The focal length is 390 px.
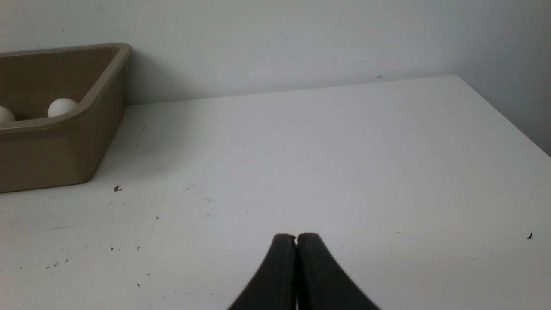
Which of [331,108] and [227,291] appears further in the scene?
[331,108]

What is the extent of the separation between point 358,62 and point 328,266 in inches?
20.80

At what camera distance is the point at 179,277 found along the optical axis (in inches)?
12.38

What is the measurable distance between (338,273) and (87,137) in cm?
37.6

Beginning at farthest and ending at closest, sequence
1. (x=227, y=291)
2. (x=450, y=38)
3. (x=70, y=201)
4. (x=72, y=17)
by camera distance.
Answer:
(x=450, y=38) → (x=72, y=17) → (x=70, y=201) → (x=227, y=291)

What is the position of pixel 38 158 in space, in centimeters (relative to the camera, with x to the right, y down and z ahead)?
(-24.1, -0.4, 38.5)

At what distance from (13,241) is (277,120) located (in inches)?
12.36

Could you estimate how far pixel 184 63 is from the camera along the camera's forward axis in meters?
0.56

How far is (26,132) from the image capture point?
0.36m

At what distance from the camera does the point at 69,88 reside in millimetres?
544

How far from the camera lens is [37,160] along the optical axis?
15.24 inches

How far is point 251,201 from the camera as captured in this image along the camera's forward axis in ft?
1.26

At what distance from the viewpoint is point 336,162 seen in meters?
0.43

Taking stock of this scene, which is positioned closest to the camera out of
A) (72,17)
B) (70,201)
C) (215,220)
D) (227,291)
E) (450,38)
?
(227,291)

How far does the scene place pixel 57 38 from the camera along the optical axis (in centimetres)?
52.6

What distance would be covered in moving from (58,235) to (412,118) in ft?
1.36

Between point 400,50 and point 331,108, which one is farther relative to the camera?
point 400,50

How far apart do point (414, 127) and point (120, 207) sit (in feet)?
1.14

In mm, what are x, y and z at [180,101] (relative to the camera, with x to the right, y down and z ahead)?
(-154, -90, 583)

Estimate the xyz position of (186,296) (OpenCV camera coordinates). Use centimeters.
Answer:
(-7.5, 10.3, 30.0)

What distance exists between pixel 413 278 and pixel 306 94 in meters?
0.34

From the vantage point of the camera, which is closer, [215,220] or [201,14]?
[215,220]

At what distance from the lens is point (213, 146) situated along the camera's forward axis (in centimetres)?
47.2
